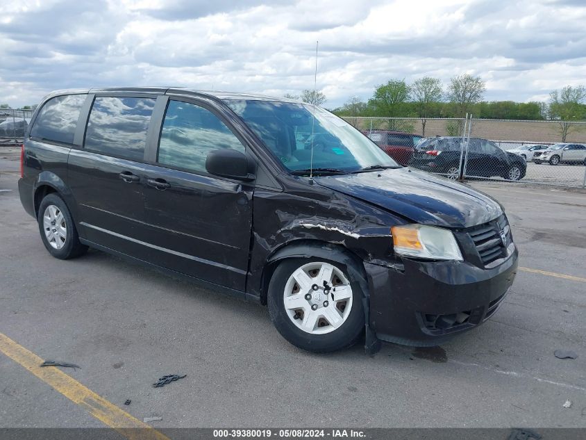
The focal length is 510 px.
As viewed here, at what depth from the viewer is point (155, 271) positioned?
4.91 m

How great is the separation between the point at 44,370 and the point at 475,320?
2.82m

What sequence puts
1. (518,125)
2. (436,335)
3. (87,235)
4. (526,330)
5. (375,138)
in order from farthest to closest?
1. (518,125)
2. (375,138)
3. (87,235)
4. (526,330)
5. (436,335)

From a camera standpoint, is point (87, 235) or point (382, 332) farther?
point (87, 235)

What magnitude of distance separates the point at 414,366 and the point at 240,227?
159 centimetres

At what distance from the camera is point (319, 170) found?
388 centimetres

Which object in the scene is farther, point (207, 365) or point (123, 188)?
point (123, 188)

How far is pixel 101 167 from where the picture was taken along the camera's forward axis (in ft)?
16.0

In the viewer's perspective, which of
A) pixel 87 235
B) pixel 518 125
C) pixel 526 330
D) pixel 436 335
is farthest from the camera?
pixel 518 125

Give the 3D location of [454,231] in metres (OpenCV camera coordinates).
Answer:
(1.03, 0.08, 3.28)

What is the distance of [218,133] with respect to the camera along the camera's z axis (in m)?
4.08

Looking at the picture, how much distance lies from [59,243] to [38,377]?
276 cm

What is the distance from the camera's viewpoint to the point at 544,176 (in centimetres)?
1988

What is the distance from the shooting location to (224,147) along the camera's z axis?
4000 millimetres

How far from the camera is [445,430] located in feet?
9.11

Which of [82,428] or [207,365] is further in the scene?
[207,365]

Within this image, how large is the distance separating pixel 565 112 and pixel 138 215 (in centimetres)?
5524

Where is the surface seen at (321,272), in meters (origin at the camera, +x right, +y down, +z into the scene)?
(0.20, 0.36, 3.47)

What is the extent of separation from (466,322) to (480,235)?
0.59 metres

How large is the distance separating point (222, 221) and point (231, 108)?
914 millimetres

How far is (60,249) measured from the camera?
5.67 meters

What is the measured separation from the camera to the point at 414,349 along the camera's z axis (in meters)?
3.77

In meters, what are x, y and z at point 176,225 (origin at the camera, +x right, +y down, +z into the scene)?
(-0.97, 0.05, 4.26)
